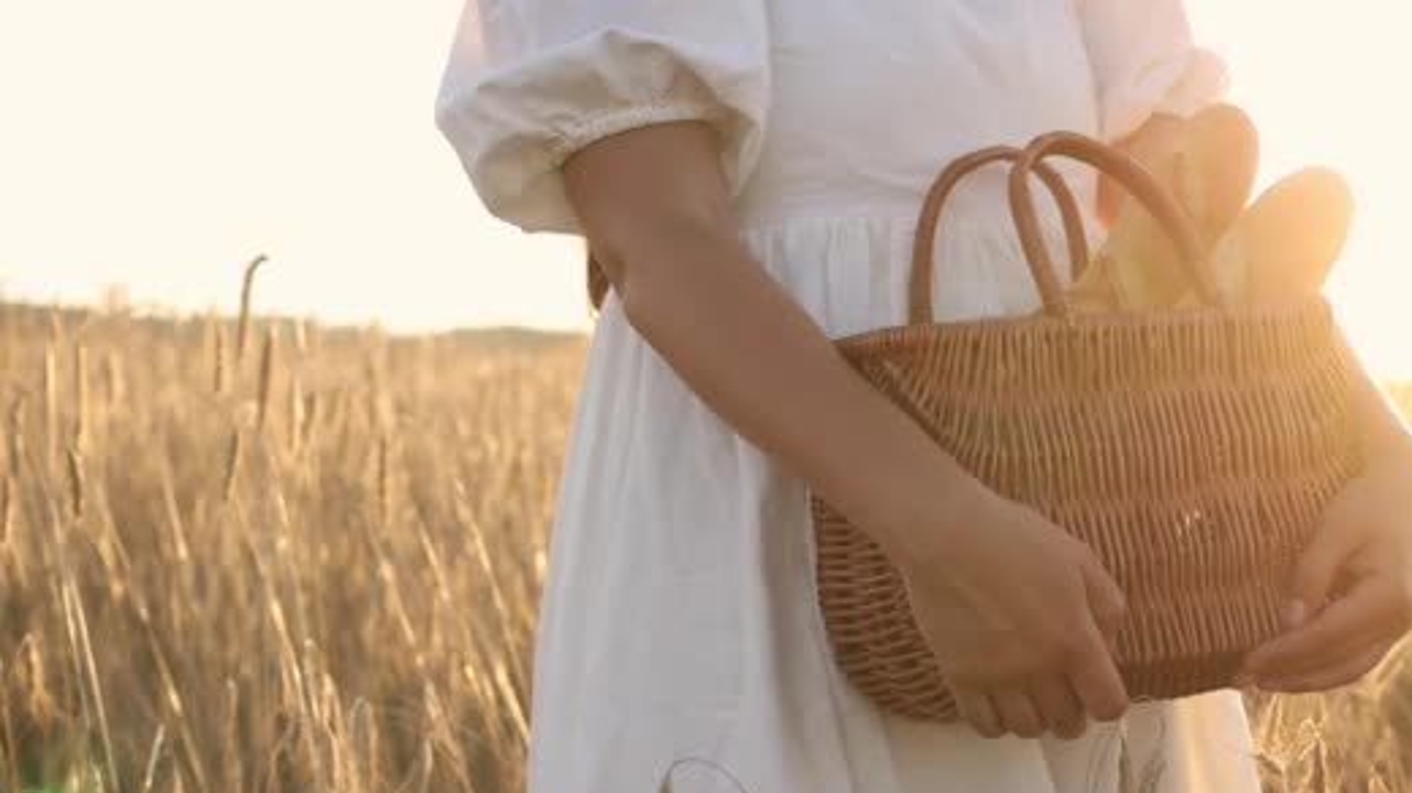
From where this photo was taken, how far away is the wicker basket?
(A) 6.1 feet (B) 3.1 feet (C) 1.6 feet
A
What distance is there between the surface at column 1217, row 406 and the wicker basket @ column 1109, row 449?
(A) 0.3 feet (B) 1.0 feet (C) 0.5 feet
A
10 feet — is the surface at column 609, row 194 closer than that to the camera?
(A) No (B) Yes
B
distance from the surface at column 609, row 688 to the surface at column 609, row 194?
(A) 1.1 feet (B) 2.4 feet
A
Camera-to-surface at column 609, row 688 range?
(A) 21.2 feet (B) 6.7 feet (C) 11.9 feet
B
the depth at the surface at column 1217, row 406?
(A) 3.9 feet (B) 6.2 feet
B
